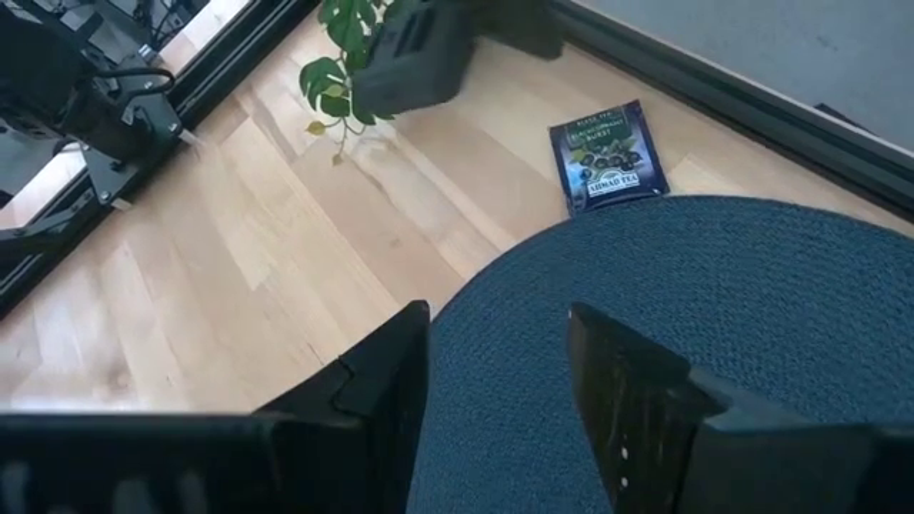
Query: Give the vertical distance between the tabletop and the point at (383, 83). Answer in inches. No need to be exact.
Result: It's 7 inches up.
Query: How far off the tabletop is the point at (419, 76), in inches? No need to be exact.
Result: Its height is 7 inches.
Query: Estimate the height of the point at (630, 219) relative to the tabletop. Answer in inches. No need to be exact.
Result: It's 0 inches up.
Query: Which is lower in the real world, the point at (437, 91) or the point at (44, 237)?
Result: It's the point at (44, 237).
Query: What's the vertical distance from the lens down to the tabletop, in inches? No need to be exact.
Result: It's 11 inches up.
